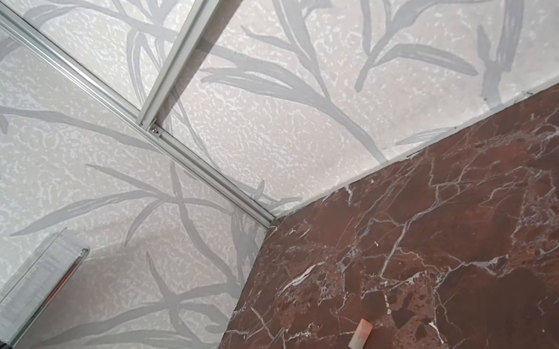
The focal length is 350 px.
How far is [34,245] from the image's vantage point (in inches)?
25.76

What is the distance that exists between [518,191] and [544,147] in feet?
0.18

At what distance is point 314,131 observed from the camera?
0.68 m

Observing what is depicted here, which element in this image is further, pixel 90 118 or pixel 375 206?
pixel 90 118

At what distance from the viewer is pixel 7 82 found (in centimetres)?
72.1

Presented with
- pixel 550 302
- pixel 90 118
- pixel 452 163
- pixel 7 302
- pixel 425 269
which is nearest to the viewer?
pixel 550 302

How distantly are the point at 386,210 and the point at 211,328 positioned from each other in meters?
0.49

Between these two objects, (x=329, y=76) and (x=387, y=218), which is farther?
(x=329, y=76)

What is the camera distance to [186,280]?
0.79 meters

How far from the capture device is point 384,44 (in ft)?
1.69

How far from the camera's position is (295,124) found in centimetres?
68.7

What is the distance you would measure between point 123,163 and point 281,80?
1.386 ft

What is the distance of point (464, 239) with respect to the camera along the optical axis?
39.0cm

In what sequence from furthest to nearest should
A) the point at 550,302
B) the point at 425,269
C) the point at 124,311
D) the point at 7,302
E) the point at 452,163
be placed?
the point at 124,311, the point at 7,302, the point at 452,163, the point at 425,269, the point at 550,302

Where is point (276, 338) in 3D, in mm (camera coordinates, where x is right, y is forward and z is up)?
(-6, 569, -259)

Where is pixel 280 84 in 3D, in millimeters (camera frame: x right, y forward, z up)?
(1, 632, 150)

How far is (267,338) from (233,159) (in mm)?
399

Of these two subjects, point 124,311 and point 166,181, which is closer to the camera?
point 124,311

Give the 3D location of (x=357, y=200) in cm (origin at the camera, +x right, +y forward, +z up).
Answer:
(14.0, 62.4, -4.6)

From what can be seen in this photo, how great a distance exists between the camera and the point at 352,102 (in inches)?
23.78

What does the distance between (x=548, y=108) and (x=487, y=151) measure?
7.4cm

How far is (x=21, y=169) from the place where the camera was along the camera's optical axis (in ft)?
2.25

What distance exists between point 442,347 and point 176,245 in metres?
0.62
